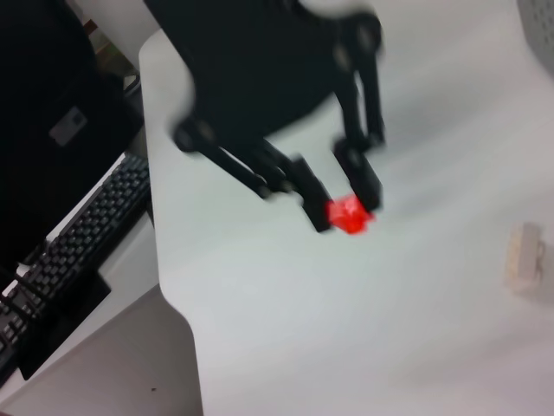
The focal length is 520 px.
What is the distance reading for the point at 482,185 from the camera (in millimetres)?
314

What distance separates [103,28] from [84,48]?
57 millimetres

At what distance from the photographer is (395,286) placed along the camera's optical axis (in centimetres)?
30.7

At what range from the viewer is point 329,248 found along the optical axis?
1.135ft

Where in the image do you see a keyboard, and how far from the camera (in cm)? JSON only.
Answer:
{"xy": [70, 251], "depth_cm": 79.5}

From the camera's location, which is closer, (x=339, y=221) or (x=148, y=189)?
(x=339, y=221)

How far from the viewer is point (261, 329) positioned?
33.7 cm

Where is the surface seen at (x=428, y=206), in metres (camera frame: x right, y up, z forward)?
(0.090, 0.003, 0.325)

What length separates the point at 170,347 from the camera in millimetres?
784

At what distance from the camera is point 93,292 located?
75.3 centimetres

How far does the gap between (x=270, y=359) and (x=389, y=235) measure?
106 mm

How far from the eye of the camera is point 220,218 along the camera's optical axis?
1.366 ft

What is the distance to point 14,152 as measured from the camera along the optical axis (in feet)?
2.150

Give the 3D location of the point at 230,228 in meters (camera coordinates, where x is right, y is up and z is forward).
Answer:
(-0.040, -0.013, 0.404)

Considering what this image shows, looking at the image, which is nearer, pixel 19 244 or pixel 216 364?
pixel 216 364

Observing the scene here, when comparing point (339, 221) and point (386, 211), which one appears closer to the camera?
point (339, 221)

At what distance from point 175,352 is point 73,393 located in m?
0.152

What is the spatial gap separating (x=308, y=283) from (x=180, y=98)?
29.5 centimetres
